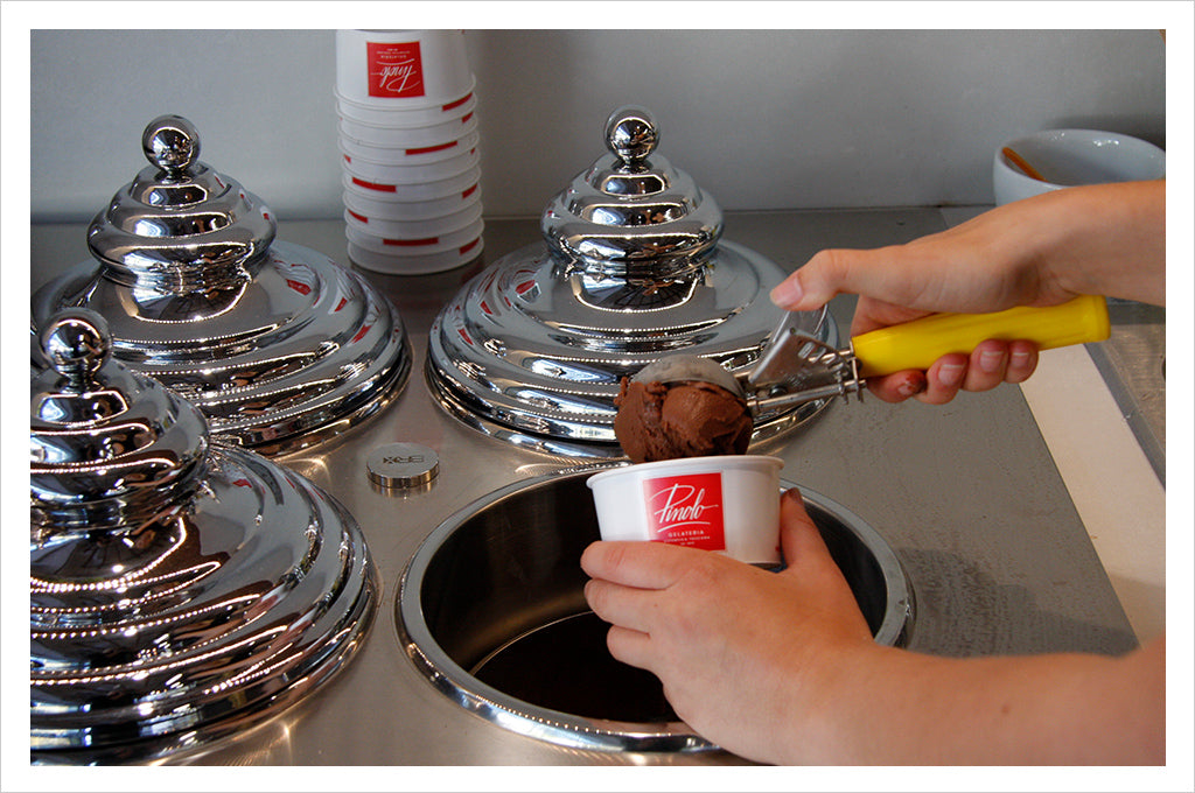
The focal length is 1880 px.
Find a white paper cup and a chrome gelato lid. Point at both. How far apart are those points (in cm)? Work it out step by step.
White paper cup: at (696, 505), depth ≈ 78.3 cm
Chrome gelato lid: at (169, 567), depth ≈ 77.7 cm
Gap in the image plane ≈ 21.9 cm
Depth gap = 78.3 - 77.7 = 0.6 cm
Distance = sqrt(gap in the image plane^2 + depth gap^2) = sqrt(21.9^2 + 0.6^2) = 21.9 cm
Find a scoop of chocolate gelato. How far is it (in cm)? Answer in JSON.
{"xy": [680, 419], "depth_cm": 82.0}
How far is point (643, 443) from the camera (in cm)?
83.5
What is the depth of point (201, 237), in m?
0.952
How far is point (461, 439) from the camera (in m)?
0.951
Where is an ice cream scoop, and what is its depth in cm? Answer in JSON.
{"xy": [862, 359], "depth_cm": 86.6}
